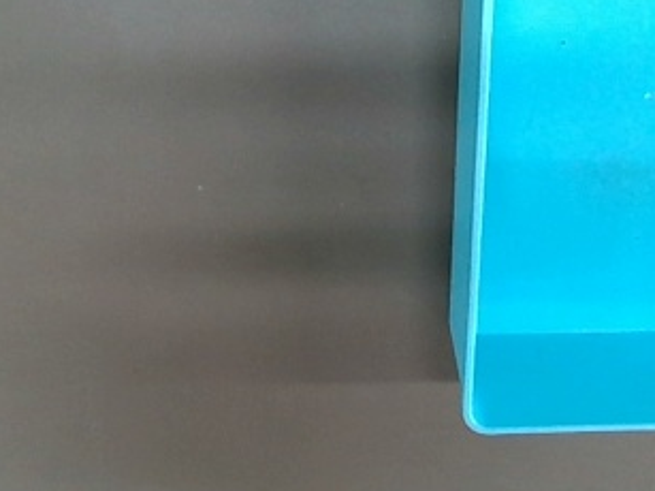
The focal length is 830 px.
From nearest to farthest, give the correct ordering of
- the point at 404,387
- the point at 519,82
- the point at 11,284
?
the point at 519,82 < the point at 11,284 < the point at 404,387

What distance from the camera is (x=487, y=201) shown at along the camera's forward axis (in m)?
0.507

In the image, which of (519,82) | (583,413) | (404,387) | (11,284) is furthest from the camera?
(404,387)

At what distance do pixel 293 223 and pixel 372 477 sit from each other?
0.192 meters

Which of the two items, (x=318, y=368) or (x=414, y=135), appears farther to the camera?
(x=318, y=368)

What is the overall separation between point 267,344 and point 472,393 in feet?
0.499

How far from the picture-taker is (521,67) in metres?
0.481

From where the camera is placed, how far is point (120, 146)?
1.609 feet

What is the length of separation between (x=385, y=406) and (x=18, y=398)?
24.7 centimetres

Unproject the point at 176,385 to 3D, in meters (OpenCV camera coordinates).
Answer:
(-0.102, 0.093, 0.546)

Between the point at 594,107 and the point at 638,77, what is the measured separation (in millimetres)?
29

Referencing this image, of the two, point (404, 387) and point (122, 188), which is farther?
point (404, 387)

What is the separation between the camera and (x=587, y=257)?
0.521 meters

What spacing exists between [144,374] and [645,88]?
357 mm

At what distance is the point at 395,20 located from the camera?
472 millimetres

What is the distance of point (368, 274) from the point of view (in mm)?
523

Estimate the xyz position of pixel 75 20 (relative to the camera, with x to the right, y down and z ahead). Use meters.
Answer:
(-0.145, -0.130, 0.465)

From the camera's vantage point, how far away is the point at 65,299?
1.715ft

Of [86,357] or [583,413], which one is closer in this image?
[583,413]

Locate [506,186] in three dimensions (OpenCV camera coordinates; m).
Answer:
(0.107, -0.035, 0.504)

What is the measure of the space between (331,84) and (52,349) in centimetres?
25.0

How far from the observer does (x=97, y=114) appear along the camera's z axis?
0.484 metres

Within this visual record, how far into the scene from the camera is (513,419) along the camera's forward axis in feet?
1.463
